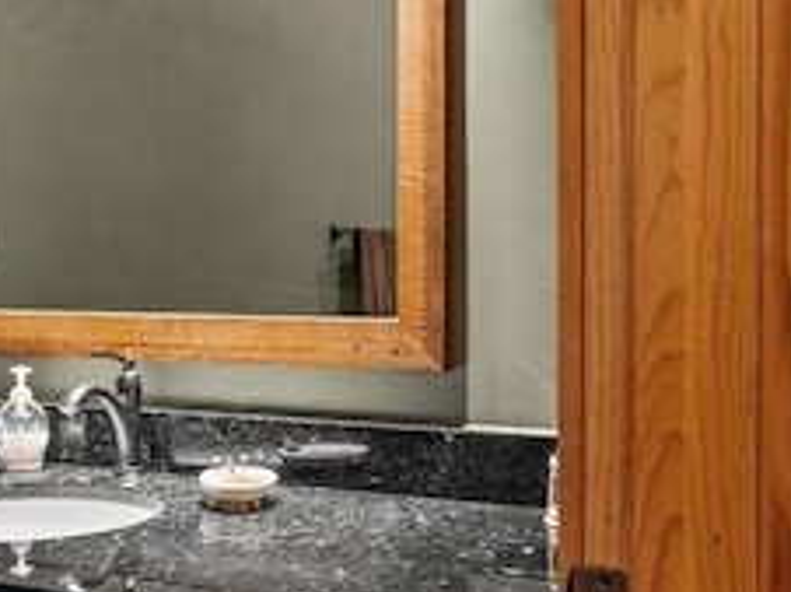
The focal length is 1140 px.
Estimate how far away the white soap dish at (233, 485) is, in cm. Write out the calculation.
Endpoints: (198, 484), (279, 484)
Real size ≈ 12.1 cm
Apparent size = 279 − 198 = 81 px
Distance = focal length × real size / apparent size = 1140 × 12.1 / 81 = 170.3 cm
